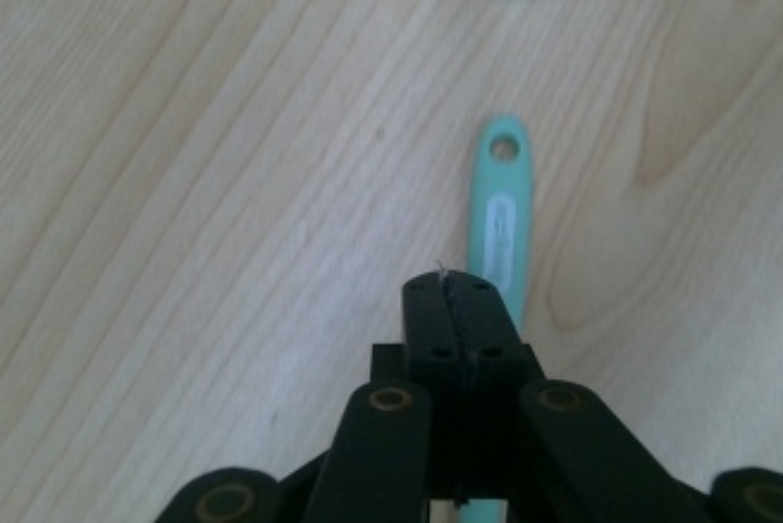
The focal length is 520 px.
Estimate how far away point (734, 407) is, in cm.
12.8
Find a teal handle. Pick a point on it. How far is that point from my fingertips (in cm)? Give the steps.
Where the fingertips would meet: at (436, 321), depth ≈ 11.4 cm
Teal handle: at (502, 173), depth ≈ 13.2 cm
Ahead = object depth - fingertip depth = 13.2 - 11.4 = 1.8 cm
Right of the fingertips ≈ 1.9 cm
Down from the fingertips ≈ -3.6 cm
Distance = sqrt(ahead^2 + right^2 + down^2) = sqrt(1.8^2 + 1.9^2 + (-3.6)^2) = 4.5 cm
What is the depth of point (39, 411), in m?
0.14
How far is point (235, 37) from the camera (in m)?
0.14
